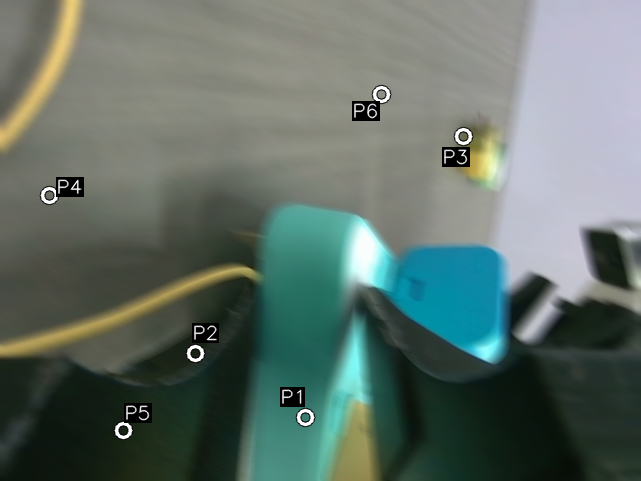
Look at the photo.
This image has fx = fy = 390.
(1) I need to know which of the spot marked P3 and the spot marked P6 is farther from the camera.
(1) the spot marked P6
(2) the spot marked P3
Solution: 2
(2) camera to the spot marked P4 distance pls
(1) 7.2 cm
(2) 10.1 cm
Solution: 2
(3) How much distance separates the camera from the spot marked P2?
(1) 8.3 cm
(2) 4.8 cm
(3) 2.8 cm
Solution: 1
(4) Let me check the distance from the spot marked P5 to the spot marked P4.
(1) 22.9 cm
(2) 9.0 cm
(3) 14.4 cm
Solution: 2
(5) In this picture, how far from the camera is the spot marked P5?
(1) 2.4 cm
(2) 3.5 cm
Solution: 2
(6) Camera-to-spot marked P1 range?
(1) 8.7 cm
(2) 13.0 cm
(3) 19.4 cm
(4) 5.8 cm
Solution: 2
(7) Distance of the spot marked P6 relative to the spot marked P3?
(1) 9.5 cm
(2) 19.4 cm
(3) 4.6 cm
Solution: 2
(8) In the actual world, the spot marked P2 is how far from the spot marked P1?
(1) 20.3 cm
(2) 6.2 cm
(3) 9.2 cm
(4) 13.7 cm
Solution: 2
